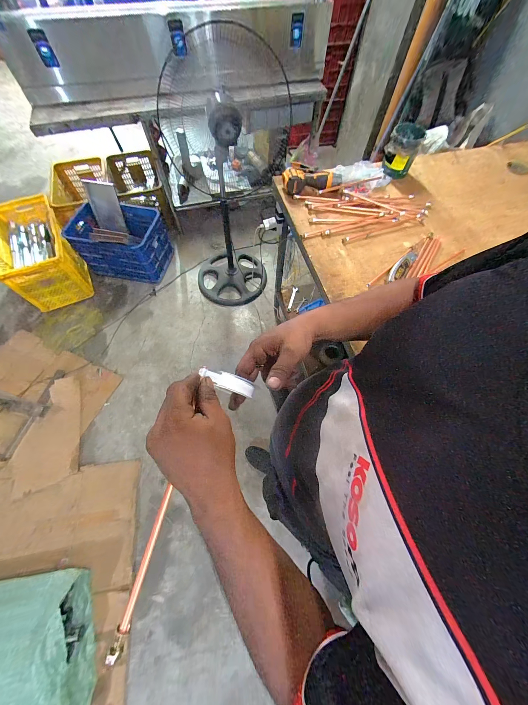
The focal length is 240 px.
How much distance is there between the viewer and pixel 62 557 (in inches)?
41.35

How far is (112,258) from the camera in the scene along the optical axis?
5.134 feet

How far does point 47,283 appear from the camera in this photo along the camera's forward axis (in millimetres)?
1415

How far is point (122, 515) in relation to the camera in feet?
3.739

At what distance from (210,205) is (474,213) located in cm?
158.7

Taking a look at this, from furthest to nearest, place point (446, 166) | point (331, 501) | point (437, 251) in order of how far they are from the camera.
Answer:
point (446, 166), point (437, 251), point (331, 501)

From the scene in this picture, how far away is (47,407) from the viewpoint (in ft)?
4.236

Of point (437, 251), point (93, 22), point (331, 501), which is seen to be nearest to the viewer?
point (331, 501)

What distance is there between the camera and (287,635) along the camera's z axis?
214 mm

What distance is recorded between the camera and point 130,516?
1.144 meters

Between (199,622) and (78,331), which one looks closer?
(199,622)

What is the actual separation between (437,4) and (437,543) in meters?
2.544

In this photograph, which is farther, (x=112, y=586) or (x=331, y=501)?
(x=112, y=586)

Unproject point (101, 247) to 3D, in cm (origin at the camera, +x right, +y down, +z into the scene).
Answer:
(-99.8, -64.3, 150.1)

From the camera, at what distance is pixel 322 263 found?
2.489ft

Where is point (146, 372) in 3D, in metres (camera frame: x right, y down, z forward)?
(-0.678, 0.114, 1.414)

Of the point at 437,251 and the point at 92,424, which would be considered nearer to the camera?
the point at 437,251

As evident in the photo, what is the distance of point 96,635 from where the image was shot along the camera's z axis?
3.132ft

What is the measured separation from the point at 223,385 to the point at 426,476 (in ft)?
0.800

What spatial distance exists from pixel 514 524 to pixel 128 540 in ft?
4.618

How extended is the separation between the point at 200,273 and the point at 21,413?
1254 mm

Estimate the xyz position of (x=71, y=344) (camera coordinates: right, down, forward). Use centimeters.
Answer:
(-114.8, -5.0, 146.3)

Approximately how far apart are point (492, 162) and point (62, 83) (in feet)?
6.651
